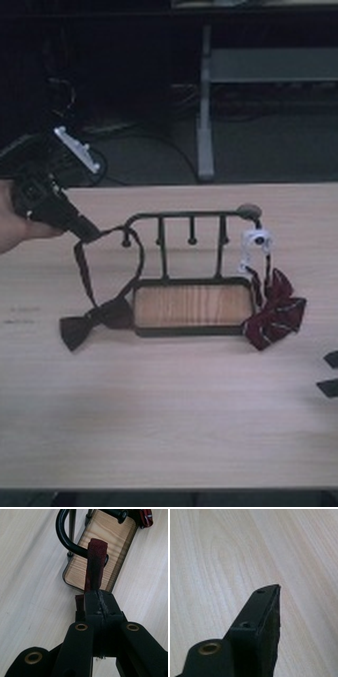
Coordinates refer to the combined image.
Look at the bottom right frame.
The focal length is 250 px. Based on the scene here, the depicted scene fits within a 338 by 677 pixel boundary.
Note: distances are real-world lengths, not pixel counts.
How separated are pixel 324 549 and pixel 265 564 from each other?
48 millimetres

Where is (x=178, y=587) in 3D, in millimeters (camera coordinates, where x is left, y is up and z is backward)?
(59, 5, -221)

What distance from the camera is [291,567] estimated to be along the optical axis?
0.627 feet

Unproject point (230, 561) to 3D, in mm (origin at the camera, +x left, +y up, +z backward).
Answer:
(18, 25, -212)

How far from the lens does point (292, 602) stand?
0.18 meters

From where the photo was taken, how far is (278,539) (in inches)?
7.97

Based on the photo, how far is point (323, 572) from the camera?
18.0cm

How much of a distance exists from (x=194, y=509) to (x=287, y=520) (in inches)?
3.52

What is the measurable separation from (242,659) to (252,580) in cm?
12.6

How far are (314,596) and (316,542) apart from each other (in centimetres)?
4.4

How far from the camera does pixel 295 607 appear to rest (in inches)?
7.08

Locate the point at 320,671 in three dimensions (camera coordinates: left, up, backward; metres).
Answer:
(-0.043, -0.052, -0.160)

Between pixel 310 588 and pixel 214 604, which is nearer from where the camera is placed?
pixel 310 588

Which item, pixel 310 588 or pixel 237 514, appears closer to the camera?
pixel 310 588

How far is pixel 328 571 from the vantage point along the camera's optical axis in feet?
0.59

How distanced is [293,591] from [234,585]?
48 millimetres

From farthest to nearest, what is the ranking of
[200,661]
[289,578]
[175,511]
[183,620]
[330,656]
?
[175,511], [183,620], [289,578], [330,656], [200,661]

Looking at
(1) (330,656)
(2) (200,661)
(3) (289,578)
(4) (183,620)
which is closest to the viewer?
(2) (200,661)

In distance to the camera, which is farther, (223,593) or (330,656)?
(223,593)

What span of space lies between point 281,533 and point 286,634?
0.267 feet

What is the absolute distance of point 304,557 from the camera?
18.9cm

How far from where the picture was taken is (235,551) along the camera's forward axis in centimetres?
21.3

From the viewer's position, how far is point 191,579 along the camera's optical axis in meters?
0.22
